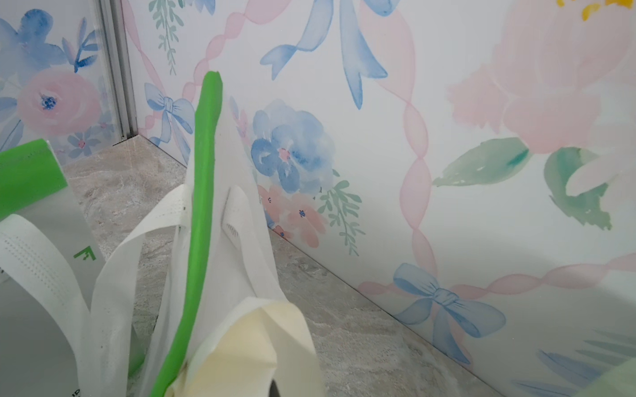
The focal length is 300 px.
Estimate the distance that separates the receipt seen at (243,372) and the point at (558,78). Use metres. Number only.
0.362
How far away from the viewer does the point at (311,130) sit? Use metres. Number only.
0.448
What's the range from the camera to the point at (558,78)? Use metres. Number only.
0.318
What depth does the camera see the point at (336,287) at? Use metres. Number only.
0.503
